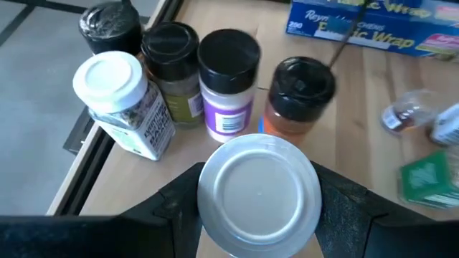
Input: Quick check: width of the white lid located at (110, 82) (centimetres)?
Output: Close to 4.2 centimetres.
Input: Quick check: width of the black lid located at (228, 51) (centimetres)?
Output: Close to 4.0 centimetres.
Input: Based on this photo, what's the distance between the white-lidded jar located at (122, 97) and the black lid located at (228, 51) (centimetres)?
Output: My estimate is 7.6 centimetres.
